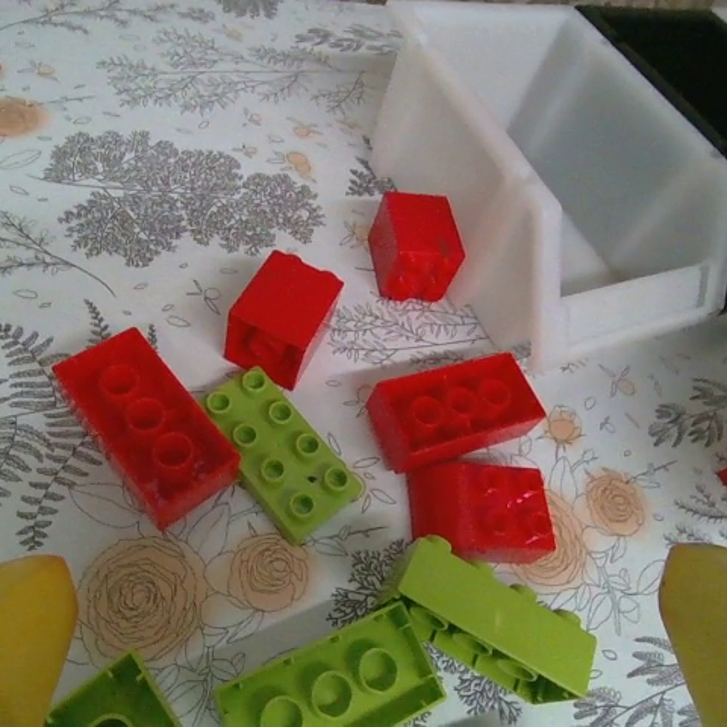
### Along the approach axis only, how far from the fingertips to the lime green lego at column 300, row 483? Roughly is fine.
about 4 inches

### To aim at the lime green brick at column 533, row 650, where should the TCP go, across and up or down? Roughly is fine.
right 2 inches / down 3 inches

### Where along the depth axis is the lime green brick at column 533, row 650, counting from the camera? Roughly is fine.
about 7 inches

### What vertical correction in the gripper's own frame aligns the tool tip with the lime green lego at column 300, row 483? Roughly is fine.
down 2 inches

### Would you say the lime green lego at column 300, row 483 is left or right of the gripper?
left

